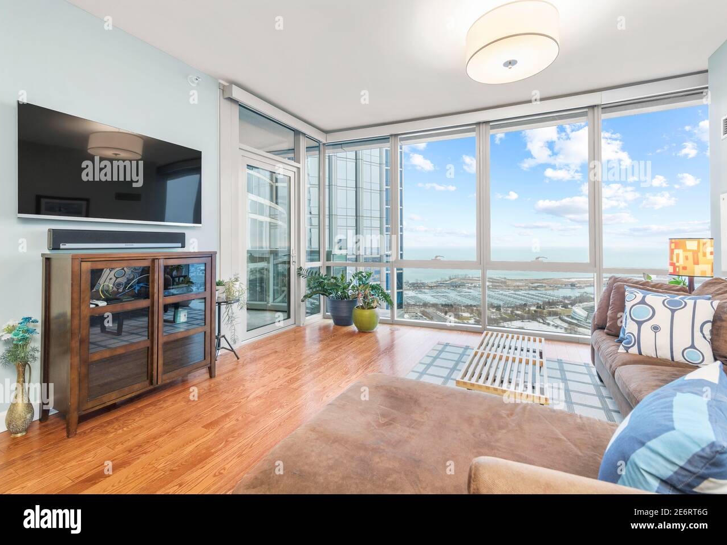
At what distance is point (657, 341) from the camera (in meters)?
2.06

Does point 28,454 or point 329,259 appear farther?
point 329,259

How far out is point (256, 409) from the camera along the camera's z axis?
7.54 feet

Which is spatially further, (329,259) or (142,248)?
(329,259)

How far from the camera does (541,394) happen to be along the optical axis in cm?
201

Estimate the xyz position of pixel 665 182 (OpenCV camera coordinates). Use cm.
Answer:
(322, -96, 350)

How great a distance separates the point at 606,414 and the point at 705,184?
2821mm

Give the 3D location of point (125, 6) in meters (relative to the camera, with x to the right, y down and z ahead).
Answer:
(-1.68, -1.88, 2.35)

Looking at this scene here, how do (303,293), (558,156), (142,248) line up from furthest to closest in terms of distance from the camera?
(303,293) > (558,156) > (142,248)

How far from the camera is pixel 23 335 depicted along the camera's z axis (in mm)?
1944

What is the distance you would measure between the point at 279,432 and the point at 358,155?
4175 mm

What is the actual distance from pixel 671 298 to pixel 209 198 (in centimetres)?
386

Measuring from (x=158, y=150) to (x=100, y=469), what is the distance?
2349 millimetres

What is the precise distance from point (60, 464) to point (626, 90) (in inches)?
218

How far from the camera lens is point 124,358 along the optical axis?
2.25 metres

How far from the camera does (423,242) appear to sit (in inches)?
187

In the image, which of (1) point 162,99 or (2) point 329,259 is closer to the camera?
(1) point 162,99

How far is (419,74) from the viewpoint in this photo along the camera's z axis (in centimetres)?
333

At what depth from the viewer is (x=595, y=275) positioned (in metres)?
3.83

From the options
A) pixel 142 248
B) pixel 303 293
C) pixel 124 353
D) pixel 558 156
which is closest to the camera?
pixel 124 353

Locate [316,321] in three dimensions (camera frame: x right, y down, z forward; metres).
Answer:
(-0.73, 0.77, 5.13)

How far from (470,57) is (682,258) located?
2289mm

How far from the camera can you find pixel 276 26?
8.53 ft
